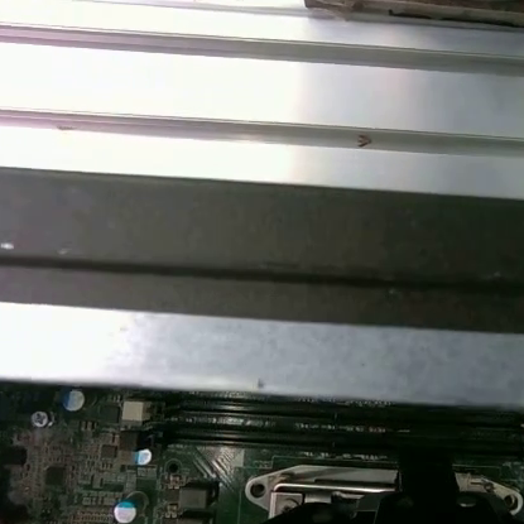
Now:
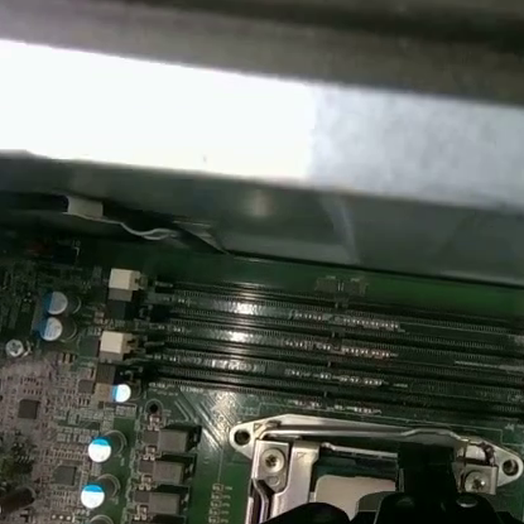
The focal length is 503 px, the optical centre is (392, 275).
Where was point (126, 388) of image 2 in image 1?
[148, 452]
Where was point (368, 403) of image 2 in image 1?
[374, 450]
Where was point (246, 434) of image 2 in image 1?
[262, 487]
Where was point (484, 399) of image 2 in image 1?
[481, 439]
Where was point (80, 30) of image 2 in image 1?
[166, 296]
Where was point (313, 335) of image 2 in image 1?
hidden
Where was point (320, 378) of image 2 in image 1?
[327, 429]
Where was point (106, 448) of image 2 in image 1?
[131, 510]
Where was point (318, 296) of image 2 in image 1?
hidden
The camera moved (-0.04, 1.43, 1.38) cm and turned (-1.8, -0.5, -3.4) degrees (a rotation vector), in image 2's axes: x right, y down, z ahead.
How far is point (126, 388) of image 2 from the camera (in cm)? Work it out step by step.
Match in image 1: (148, 452)
Lens distortion: small
Corrected for the turn = (148, 452) rotated by (1.8, 0.5, 3.4) degrees = (146, 419)
Disparity in y = 419 - 388 = 31 px
Pixels from centre = 419 - 275 = 144 px
Depth = (focal length * move down - pixels from centre * move ahead) / disparity = (503 * 1.43 - 144 * 1.38) / 31 = (719.29 - 198.72) / 31 = 520.57 / 31 = 16.8 cm
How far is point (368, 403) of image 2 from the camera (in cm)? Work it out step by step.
Match in image 1: (374, 450)
Lens distortion: small
Corrected for the turn = (374, 450) rotated by (1.8, 0.5, 3.4) degrees = (369, 431)
Disparity in y = 431 - 403 = 28 px
Pixels from centre = 431 - 275 = 156 px
Depth = (focal length * move down - pixels from centre * move ahead) / disparity = (503 * 1.43 - 156 * 1.38) / 28 = (719.29 - 215.28) / 28 = 504.01 / 28 = 18.0 cm
